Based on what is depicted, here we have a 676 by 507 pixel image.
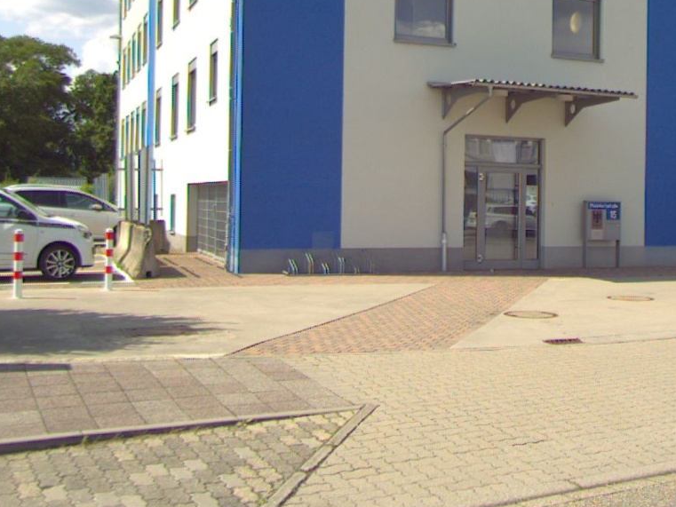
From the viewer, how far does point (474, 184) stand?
18.4 metres

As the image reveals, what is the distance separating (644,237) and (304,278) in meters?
9.15

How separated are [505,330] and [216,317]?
315 cm

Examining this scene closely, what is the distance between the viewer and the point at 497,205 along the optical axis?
20.6 metres

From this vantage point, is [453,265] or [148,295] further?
[453,265]

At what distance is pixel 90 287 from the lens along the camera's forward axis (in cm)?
1316

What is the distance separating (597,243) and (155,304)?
11.6 m

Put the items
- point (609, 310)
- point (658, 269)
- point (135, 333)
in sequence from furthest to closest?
point (658, 269) > point (609, 310) > point (135, 333)

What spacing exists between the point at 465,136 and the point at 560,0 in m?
4.16

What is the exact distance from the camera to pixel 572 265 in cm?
1771

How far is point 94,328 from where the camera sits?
9.02m

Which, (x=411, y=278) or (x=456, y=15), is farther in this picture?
(x=456, y=15)

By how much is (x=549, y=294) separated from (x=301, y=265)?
5275mm

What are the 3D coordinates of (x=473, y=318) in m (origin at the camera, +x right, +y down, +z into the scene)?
(1.63, 0.74, 10.36)

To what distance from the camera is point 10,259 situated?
15.2 m

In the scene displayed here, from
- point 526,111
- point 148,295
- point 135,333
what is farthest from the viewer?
point 526,111

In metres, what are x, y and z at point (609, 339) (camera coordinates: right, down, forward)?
(2.88, 0.88, 9.04)

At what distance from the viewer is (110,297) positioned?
1186cm

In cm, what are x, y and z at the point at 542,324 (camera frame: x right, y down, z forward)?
(239, 80, 1006)

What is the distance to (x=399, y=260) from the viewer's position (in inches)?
701

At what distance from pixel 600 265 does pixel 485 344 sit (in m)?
9.55

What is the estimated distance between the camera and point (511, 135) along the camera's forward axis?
20.7 metres
